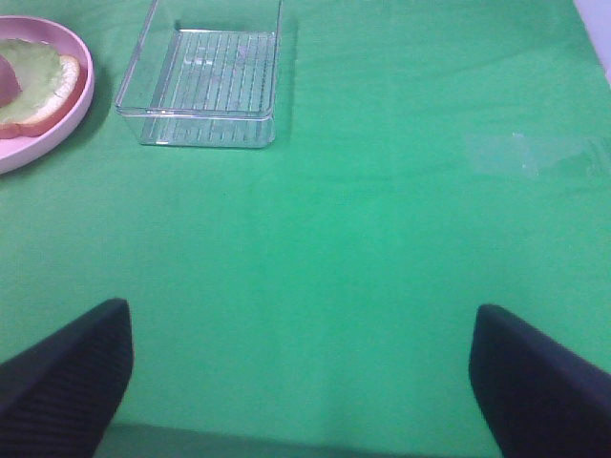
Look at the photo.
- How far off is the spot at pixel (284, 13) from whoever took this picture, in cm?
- I'd say 55 cm.
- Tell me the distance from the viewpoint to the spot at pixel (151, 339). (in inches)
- Around 13 in.
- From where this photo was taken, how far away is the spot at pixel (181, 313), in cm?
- Maybe 34 cm.
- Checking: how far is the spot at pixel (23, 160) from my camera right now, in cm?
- Roughly 40 cm from the viewpoint.
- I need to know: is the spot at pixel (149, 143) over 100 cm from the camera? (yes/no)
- no
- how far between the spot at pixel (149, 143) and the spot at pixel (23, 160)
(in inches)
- About 4 in.
